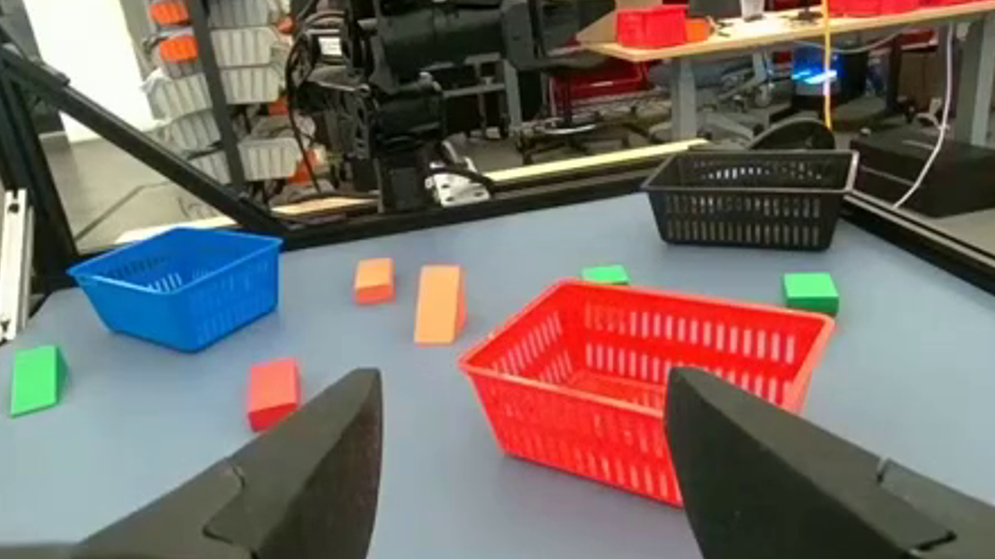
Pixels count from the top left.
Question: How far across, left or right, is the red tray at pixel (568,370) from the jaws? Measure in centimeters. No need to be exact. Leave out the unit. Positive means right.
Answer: +6

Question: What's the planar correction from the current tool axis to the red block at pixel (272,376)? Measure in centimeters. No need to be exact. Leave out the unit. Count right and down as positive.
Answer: (-12, +17)

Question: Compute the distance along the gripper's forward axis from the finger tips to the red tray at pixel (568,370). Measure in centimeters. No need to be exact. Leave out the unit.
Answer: 29

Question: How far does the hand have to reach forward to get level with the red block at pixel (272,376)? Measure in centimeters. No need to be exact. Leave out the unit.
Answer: 31

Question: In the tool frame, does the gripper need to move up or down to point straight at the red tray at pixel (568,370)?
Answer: down

